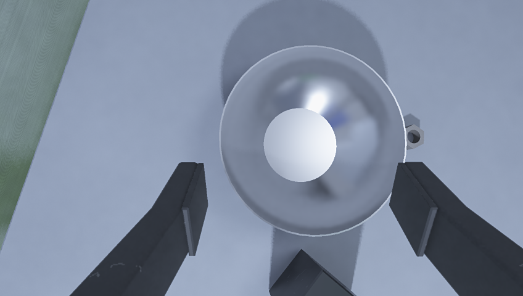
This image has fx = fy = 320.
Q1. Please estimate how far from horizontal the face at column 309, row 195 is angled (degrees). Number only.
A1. 38

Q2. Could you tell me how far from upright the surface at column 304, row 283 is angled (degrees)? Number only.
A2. 0

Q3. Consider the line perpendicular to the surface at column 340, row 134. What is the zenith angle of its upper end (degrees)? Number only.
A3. 34

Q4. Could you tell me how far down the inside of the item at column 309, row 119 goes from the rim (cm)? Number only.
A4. 4.8

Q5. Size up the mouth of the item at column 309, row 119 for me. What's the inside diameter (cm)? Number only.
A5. 13.7

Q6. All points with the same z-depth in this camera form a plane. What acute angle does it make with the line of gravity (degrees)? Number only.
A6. 82

